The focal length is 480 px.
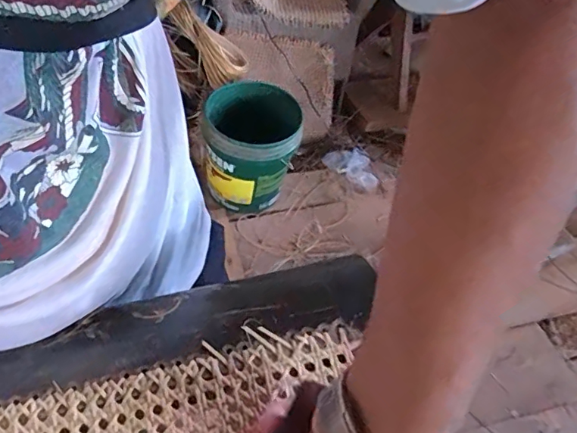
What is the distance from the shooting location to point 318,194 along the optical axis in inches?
63.37

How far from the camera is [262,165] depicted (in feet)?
4.364

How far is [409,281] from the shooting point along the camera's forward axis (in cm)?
24.2

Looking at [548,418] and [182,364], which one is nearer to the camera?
[182,364]

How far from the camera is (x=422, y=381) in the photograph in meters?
0.231

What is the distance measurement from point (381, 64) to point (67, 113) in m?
1.919

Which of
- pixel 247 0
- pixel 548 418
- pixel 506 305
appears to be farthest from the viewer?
pixel 247 0

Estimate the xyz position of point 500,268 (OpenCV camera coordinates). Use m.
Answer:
(0.084, 0.019, 0.211)

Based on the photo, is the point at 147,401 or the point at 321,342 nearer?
the point at 147,401

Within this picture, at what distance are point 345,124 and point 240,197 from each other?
611mm

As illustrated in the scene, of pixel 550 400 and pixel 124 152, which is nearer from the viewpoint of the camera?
pixel 124 152

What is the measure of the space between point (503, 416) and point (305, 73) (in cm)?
111.4

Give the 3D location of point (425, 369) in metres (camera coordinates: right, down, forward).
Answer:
(0.059, 0.066, 0.230)

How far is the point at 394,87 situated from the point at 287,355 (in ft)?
5.659

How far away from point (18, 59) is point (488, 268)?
222mm

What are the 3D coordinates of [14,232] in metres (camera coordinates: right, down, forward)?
(-0.140, 0.008, 0.232)

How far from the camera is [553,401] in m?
1.351

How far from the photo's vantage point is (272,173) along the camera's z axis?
1.360 meters

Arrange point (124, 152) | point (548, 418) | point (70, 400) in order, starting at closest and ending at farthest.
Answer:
point (124, 152) < point (70, 400) < point (548, 418)

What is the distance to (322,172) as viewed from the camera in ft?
5.513

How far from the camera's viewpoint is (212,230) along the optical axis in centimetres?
57.7

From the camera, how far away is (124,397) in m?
0.343

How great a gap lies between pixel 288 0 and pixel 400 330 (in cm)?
158.9
